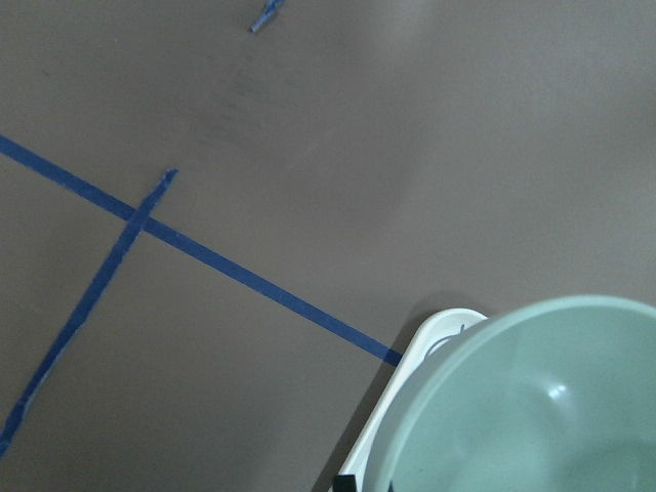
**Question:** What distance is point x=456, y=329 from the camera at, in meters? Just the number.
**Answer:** 0.352

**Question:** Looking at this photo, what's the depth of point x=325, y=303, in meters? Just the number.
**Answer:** 0.335

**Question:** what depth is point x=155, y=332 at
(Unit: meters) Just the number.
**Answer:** 0.315

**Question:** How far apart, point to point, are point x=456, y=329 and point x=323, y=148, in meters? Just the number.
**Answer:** 0.164

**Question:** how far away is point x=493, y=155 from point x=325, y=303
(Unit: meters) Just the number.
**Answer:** 0.167

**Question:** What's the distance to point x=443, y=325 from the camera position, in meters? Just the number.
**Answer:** 0.347

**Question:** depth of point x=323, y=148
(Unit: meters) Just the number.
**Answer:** 0.332

